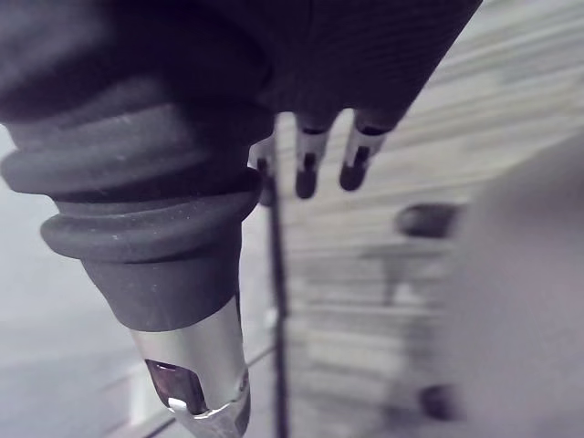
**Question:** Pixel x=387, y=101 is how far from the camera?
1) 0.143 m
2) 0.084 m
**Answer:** 2) 0.084 m

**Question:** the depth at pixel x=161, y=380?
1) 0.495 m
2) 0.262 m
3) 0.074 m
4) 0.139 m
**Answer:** 3) 0.074 m

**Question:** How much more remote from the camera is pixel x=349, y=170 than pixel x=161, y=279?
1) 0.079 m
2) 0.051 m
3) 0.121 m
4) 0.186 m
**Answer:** 3) 0.121 m

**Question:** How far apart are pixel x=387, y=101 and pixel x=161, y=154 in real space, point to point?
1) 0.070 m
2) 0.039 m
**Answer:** 1) 0.070 m

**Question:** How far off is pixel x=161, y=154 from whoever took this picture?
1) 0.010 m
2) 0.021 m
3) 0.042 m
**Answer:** 3) 0.042 m

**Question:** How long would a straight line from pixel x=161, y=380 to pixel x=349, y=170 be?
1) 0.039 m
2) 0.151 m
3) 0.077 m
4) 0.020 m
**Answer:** 2) 0.151 m

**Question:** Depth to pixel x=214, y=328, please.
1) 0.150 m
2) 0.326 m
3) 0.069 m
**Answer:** 3) 0.069 m

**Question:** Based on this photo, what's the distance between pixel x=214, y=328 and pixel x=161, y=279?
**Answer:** 0.020 m

